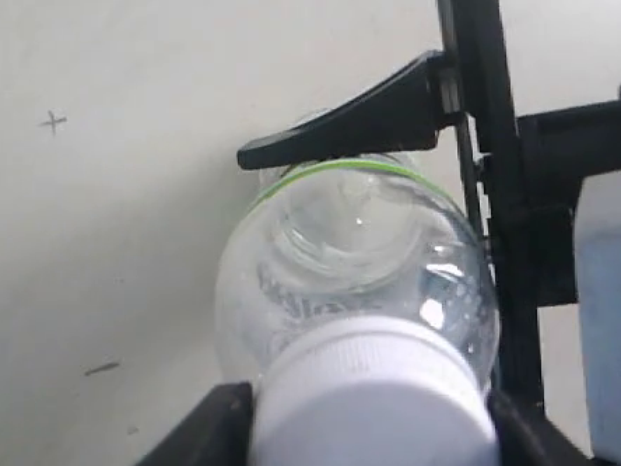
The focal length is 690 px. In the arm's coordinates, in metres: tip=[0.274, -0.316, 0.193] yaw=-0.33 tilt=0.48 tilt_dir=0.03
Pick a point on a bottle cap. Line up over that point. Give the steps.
Bottle cap: at (340, 465)
Going straight down, the gripper lands at: (156, 238)
Offset right in the picture: about -0.017 m, ignoring height (the point only appears right of the landing spot because of the viewpoint)
Offset up in the picture: about 0.011 m, ignoring height (the point only appears below the landing spot because of the viewpoint)
Picture right, in the arm's axes = (cos(yaw), sin(yaw)) = (cos(-0.33), sin(-0.33)) = (0.946, -0.324)
Picture up, in the arm's axes = (-sin(yaw), cos(yaw)) = (0.324, 0.946)
Move = offset right * picture right + offset up * picture up = -0.017 * (0.946, -0.324) + 0.011 * (0.324, 0.946) = (-0.013, 0.016) m
Goal = tip + move = (0.274, -0.316) + (-0.013, 0.016) = (0.261, -0.300) m
Length of the move = sqrt((-0.013)^2 + 0.016^2) = 0.021 m
Lined up to begin with (within 0.02 m)? 0.021 >= 0.02, so no
